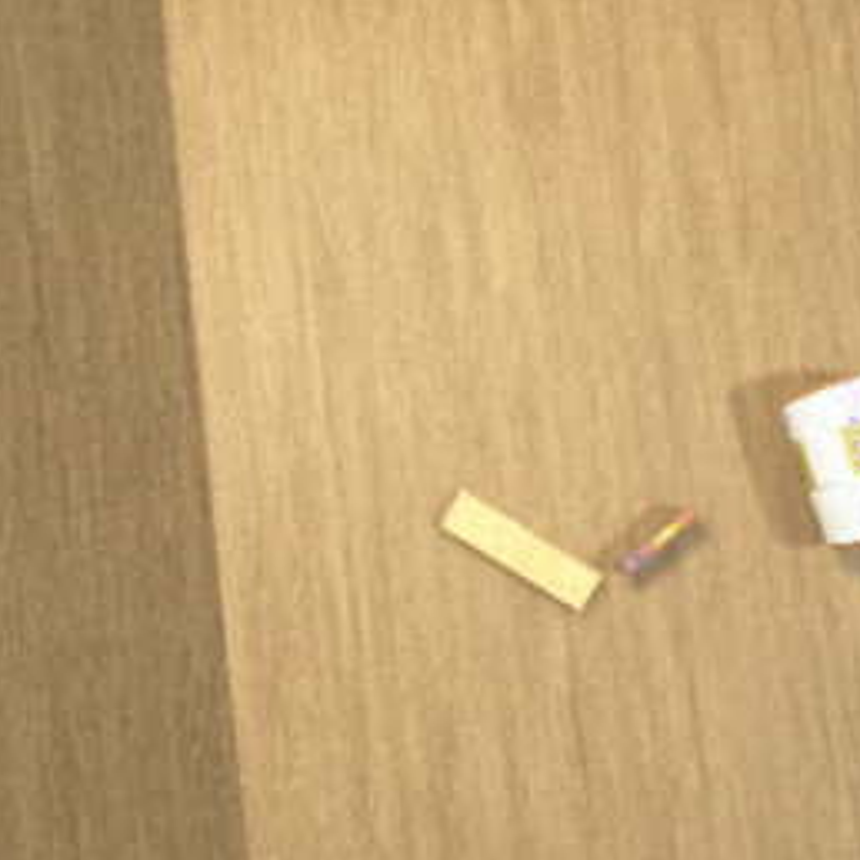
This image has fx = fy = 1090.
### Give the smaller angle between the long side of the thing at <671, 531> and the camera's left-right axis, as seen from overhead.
39 degrees

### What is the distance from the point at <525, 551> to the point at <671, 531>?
10.3 cm

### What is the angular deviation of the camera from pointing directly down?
8 degrees

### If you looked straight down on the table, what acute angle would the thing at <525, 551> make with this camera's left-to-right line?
32 degrees

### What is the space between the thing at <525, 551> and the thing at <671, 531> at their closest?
1.4 cm

